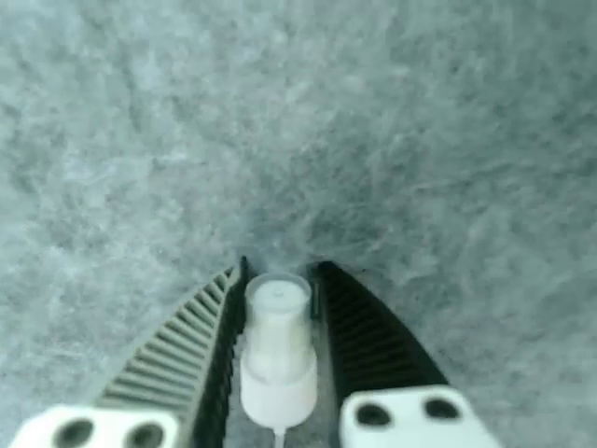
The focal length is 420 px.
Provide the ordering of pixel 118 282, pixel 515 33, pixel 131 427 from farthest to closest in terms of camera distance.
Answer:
pixel 118 282
pixel 515 33
pixel 131 427

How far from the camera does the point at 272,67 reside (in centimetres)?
10.0

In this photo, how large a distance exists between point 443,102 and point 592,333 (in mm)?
89

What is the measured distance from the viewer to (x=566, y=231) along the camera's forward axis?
0.118 metres

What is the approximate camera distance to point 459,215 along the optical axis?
116 mm

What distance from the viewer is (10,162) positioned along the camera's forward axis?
4.36 inches

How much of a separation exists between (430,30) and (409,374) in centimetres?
7.6

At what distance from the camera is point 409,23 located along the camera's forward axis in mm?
96

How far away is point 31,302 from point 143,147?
0.064m

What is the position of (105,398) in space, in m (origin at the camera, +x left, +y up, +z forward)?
(0.037, -0.033, 0.081)

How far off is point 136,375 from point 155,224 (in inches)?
1.77

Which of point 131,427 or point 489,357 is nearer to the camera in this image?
point 131,427

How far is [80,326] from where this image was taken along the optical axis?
13.4 cm

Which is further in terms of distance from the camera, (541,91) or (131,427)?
(541,91)

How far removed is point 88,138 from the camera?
10.8cm

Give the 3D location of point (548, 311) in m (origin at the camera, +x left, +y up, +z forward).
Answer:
(-0.076, -0.026, 0.128)

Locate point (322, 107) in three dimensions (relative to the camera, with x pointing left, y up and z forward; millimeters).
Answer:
(-6, 29, 104)

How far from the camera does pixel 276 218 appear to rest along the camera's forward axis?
0.117 meters

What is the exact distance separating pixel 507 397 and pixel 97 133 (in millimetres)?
152

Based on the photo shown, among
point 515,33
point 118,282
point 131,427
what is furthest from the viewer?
point 118,282

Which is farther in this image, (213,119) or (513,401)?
(513,401)

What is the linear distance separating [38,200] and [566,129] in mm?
140

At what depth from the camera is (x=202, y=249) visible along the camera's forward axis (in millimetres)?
122
